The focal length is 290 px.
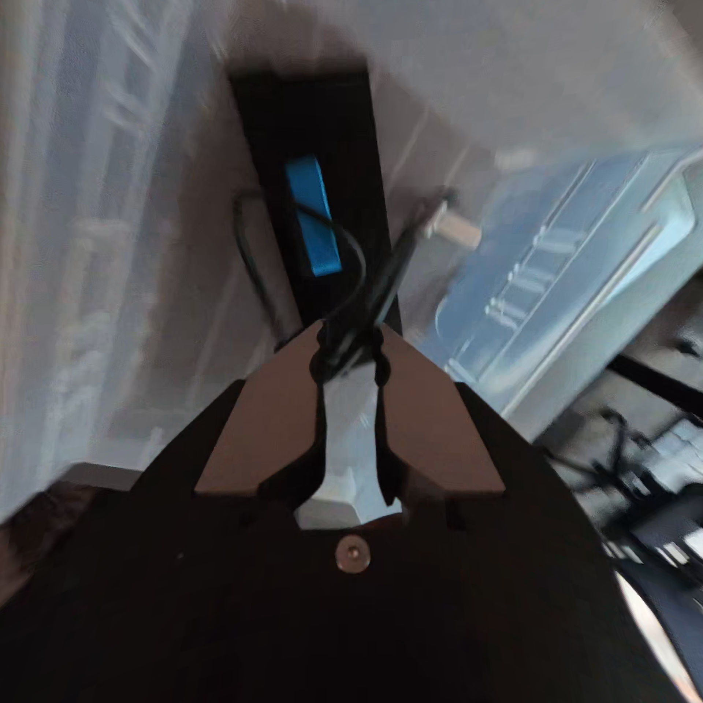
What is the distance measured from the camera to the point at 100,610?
0.046 meters

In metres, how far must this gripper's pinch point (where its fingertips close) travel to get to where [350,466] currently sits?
0.173

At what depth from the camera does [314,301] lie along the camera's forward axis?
209mm

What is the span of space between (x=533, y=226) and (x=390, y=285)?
0.314ft

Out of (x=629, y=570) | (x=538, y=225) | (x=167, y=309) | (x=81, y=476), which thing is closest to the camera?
(x=538, y=225)

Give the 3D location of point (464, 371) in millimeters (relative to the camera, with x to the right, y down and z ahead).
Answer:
(74, 13, 193)

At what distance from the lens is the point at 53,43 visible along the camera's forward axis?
76 millimetres

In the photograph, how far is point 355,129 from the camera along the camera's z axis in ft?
0.557

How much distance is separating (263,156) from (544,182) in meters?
0.165

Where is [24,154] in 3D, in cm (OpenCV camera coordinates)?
(-9.1, -5.5, 8.2)

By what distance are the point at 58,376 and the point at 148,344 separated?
77 millimetres

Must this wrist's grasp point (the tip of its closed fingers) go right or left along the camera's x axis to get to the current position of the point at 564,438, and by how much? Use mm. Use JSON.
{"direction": "right", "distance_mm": 1156}

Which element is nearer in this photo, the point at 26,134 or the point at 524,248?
the point at 26,134

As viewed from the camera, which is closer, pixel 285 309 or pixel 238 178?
pixel 238 178

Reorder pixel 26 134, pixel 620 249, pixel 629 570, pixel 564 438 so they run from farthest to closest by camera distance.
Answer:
pixel 564 438, pixel 629 570, pixel 620 249, pixel 26 134

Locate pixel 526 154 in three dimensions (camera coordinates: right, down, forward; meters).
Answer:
(0.103, -0.115, 0.173)

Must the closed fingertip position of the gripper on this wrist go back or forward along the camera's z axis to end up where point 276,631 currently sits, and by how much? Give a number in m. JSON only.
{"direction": "back", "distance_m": 0.111}

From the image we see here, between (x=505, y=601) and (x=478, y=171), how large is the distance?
226 millimetres

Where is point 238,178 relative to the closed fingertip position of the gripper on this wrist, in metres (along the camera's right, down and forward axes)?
(-0.066, -0.088, 0.021)

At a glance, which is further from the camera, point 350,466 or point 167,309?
point 350,466

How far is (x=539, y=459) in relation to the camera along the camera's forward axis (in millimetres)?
71

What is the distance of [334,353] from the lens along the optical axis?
14.8 centimetres

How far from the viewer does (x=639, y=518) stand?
1245 millimetres

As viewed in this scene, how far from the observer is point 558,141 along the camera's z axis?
0.493 ft

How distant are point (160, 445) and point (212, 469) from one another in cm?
21.6

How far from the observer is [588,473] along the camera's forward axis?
159.3cm

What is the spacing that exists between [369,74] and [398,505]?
0.280 m
